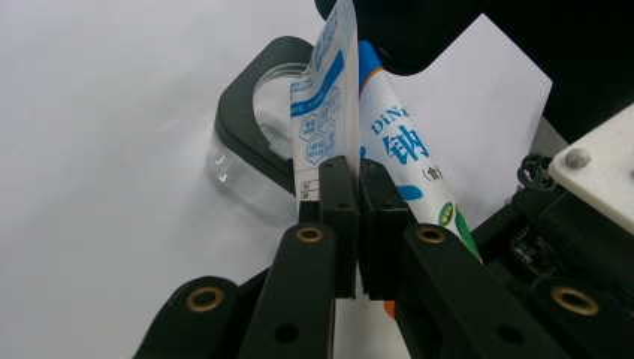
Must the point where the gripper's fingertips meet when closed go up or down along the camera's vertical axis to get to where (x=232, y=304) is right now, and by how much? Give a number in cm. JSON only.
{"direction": "down", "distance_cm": 2.0}

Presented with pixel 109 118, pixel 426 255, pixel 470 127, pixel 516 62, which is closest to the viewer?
pixel 426 255

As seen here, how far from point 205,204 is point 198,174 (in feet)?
0.07

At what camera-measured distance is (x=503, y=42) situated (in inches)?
16.03

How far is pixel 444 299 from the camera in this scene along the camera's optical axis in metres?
0.06

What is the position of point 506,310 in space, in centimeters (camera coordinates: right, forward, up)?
(3.1, 5.2, -2.1)

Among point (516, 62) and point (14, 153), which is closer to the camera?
point (14, 153)

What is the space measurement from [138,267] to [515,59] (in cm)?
46.2

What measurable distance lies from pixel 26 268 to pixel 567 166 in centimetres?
23.7

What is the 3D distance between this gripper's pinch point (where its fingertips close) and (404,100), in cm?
22.2

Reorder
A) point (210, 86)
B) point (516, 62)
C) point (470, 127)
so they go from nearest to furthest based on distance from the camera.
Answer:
1. point (210, 86)
2. point (470, 127)
3. point (516, 62)

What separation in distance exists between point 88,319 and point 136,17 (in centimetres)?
20.1

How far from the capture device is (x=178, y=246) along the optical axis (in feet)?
0.64

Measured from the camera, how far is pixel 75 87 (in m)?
0.20

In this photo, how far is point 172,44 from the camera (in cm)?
23.6

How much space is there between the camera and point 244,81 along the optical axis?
15.4cm

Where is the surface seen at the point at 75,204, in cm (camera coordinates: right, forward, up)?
(-13.6, 18.2, -1.4)

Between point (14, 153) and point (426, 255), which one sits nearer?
point (426, 255)

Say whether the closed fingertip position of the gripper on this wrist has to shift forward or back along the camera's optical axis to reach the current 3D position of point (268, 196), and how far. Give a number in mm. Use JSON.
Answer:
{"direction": "forward", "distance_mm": 105}

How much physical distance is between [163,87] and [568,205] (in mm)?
234

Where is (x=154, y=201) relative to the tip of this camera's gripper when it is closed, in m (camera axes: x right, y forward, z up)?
(-0.109, 0.086, -0.011)

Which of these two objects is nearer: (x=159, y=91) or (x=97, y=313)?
(x=97, y=313)

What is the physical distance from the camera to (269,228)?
22.0cm

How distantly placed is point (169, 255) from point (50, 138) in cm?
9.7

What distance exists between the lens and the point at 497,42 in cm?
40.2

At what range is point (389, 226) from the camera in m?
0.08

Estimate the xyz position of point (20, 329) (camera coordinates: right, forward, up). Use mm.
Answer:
(-144, 157, -73)
